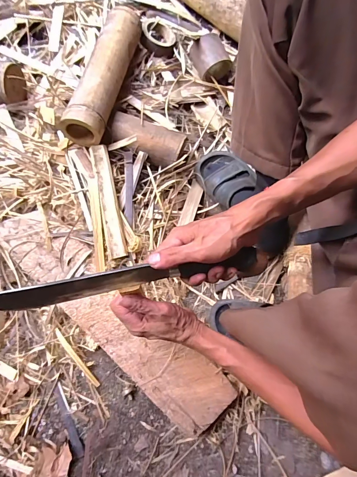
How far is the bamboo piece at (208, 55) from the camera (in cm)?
69.6
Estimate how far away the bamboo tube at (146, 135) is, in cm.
65.3
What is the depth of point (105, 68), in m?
0.581
